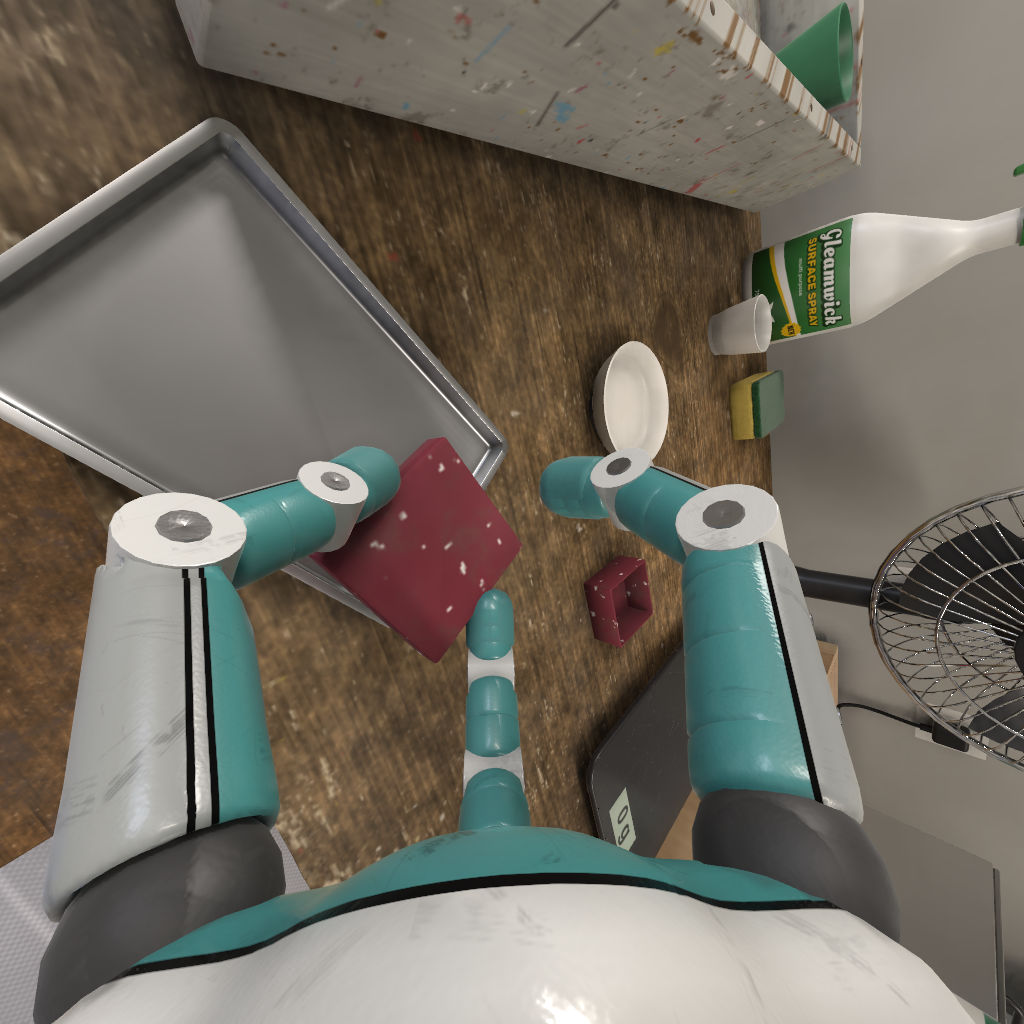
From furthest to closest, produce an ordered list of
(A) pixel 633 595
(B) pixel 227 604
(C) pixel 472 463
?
(A) pixel 633 595 > (C) pixel 472 463 > (B) pixel 227 604

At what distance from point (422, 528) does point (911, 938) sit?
741mm

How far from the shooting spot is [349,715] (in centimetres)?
18.8

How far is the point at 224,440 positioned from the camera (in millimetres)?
149

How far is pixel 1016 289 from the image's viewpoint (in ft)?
1.474

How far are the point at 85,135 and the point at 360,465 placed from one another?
0.136m

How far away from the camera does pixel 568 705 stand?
0.987 feet

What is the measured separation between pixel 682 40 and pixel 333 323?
18.2cm

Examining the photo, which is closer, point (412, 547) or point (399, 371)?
point (412, 547)

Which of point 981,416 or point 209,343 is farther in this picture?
point 981,416

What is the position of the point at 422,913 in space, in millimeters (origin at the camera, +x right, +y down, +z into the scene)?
(-5, 24, 24)

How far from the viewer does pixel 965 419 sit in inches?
20.14

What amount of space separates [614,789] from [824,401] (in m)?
0.616

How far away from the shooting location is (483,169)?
21.9cm

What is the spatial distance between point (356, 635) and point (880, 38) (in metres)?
0.805

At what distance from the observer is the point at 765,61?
203 millimetres

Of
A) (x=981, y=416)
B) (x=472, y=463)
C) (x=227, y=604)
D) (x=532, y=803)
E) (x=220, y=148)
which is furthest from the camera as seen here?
(x=981, y=416)

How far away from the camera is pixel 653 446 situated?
325mm

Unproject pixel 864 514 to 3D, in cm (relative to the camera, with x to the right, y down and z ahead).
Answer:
(54.2, 0.4, 62.1)

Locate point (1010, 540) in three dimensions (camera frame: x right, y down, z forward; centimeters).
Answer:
(42.0, 2.4, 34.0)

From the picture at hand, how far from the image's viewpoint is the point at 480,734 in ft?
0.414

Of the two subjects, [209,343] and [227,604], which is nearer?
[227,604]

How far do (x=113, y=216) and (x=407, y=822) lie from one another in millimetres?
277
